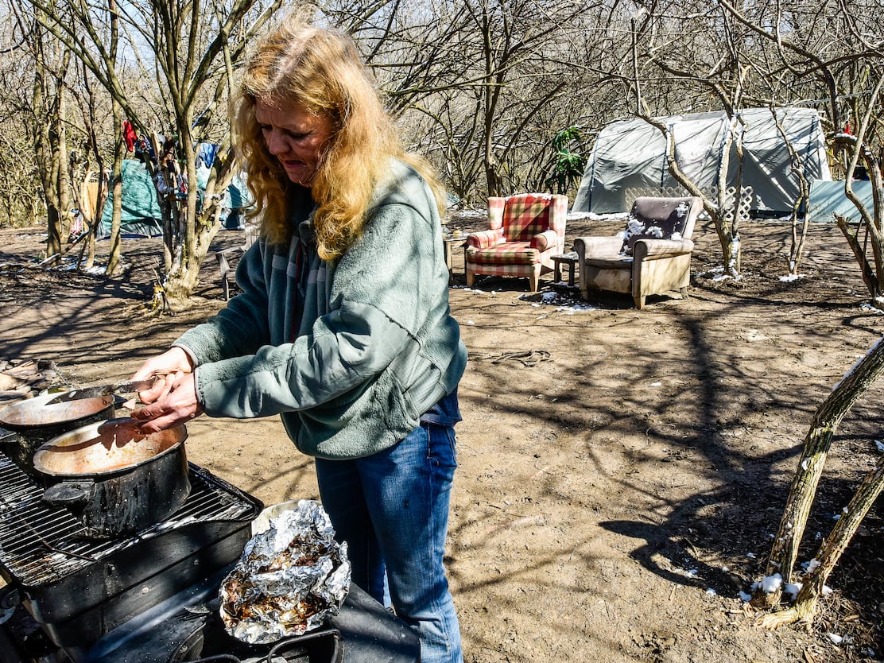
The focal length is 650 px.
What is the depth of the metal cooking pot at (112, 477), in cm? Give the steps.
Endpoints: (34, 466), (188, 466)
Physical size ≈ 35.6 cm
Size in pixels = 188 − 34 = 154 px
Depth = focal length × physical size ÷ size in pixels = 650 × 35.6 ÷ 154 = 150.3 cm
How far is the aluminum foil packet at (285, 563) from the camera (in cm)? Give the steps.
Endpoints: (298, 501), (298, 634)
Physical size ≈ 27.9 cm
Size in pixels = 634 − 501 = 133 px
Depth = focal length × physical size ÷ size in pixels = 650 × 27.9 ÷ 133 = 136.4 cm
